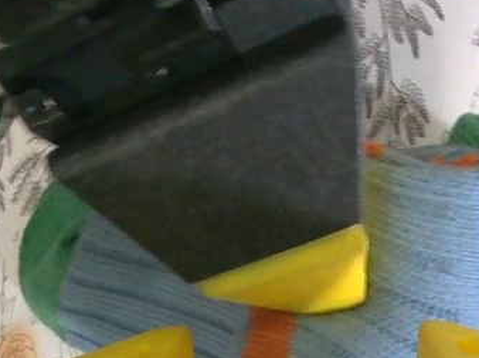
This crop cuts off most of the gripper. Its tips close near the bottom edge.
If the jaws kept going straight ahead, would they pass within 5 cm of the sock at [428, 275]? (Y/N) Y
